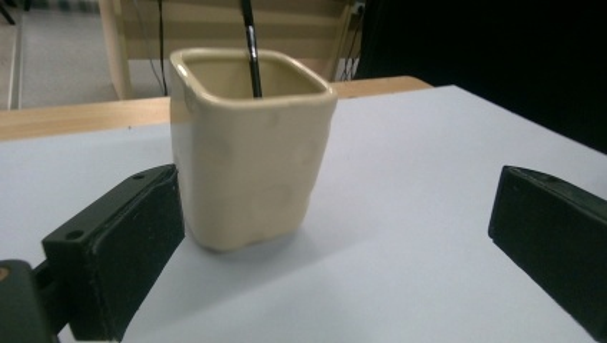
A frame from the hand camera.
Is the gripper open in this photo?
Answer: Yes, its two jaws are spread apart.
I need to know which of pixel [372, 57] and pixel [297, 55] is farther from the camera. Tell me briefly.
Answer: Pixel [297, 55] is further.
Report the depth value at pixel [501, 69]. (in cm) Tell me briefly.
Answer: The depth is 107.3 centimetres.
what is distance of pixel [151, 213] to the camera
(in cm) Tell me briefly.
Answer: The depth is 7.8 centimetres.
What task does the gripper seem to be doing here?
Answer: Reaching to grasp a cup
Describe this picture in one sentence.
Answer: A cream-coloured, square-sided cup with a thin dark stick-like object in it stands on a white surface between two black gripper jaws.
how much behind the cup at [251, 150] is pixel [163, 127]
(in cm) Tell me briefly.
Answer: My estimate is 16.1 centimetres.
